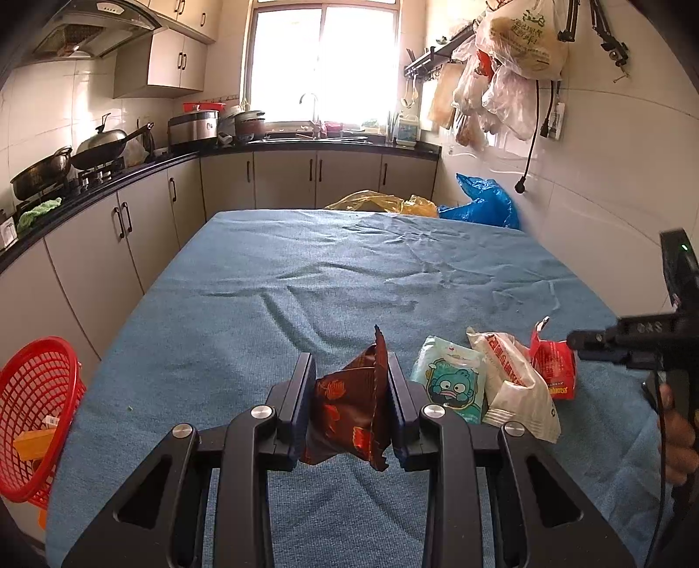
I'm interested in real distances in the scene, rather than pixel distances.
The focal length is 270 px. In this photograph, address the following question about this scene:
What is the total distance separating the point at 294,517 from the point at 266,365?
11.7cm

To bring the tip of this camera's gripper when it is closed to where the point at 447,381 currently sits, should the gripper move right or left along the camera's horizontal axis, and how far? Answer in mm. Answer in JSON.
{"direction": "right", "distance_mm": 70}

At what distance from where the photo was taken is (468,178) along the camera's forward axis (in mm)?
943

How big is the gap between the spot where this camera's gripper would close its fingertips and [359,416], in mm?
45

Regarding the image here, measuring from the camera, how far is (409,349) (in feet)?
0.73

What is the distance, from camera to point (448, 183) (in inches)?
50.11

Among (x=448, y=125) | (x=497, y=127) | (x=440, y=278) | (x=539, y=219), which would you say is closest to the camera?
(x=440, y=278)

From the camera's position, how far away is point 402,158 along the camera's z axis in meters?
1.39

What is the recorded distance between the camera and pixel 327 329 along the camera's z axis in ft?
0.78

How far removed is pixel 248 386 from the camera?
0.18m

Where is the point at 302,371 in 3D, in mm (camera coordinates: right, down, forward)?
(-18, 32, 102)

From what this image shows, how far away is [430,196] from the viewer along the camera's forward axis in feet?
4.94

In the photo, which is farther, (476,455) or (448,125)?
(448,125)

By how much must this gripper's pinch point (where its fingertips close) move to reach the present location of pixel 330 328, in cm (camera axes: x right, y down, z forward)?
(-1.5, -0.1, 10.7)

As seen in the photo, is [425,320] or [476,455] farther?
[425,320]

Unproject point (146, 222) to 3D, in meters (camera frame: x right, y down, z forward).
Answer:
(-0.882, -0.299, 0.904)

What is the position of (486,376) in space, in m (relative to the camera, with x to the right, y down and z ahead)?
(0.104, 0.065, 0.175)

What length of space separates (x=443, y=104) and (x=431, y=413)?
146.7 cm

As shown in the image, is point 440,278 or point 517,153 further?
point 517,153

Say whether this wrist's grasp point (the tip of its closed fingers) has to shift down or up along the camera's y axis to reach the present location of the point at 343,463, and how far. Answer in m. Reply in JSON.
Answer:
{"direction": "down", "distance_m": 0.069}

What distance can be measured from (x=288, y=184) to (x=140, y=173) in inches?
33.14

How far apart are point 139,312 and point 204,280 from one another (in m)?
0.09

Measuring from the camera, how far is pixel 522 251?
0.45 metres

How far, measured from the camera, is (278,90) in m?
1.58

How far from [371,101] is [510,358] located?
2.09 metres

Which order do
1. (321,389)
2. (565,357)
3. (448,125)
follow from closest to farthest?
(321,389) < (565,357) < (448,125)

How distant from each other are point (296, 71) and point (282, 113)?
36.9 cm
